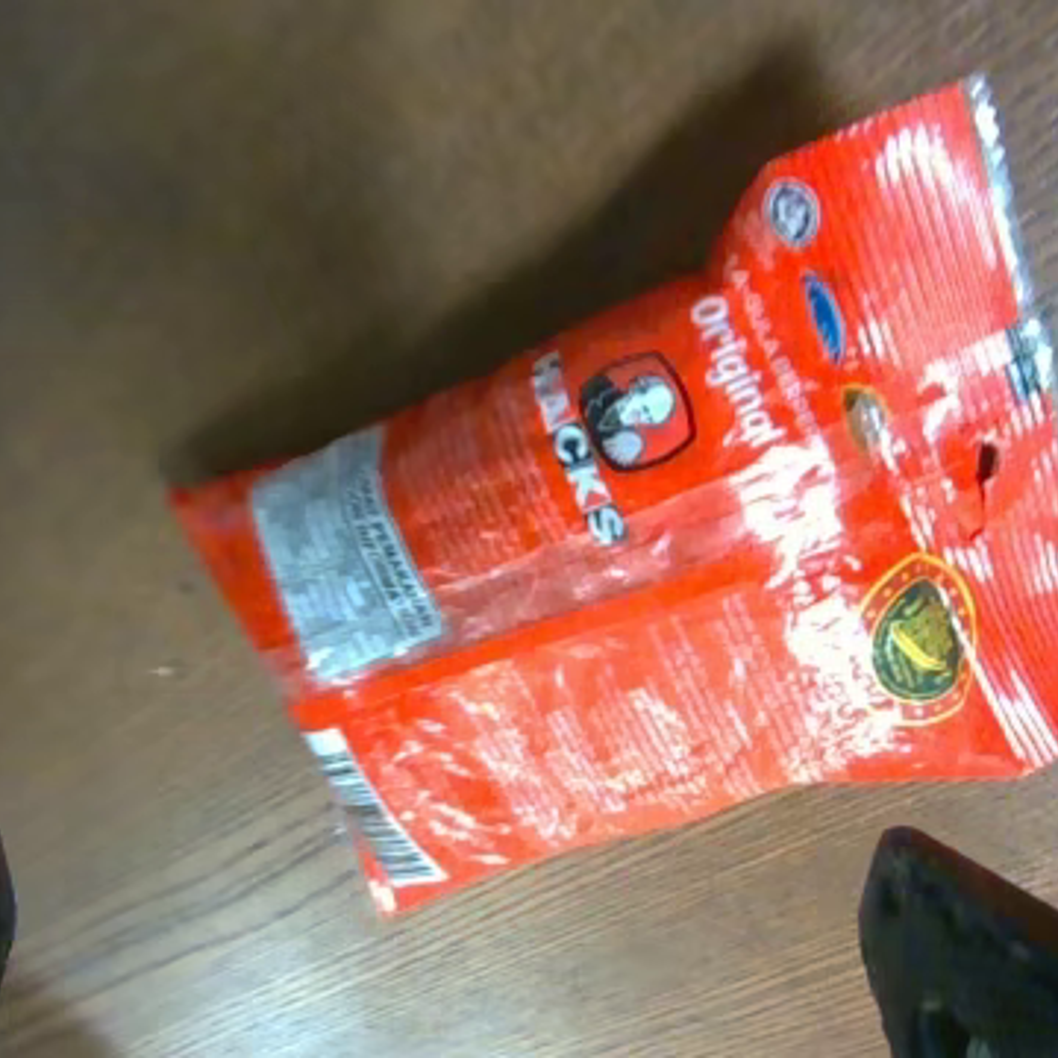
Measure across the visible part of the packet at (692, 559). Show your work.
Actual size ~ 14.9 cm
Endpoints: (304, 732), (1051, 400)
Size in pixels = sqrt((1051 - 304)**2 + (732 - 400)**2) = 817 px
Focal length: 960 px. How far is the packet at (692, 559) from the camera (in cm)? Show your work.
Depth = focal length * actual size / size in pixels = 960 * 14.9 / 817 = 17.5 cm
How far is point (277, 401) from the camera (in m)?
0.207
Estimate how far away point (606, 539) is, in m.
0.167
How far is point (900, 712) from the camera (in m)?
0.169
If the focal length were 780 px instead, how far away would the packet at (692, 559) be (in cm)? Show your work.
Depth = focal length * actual size / size in pixels = 780 * 14.9 / 817 = 14.2 cm
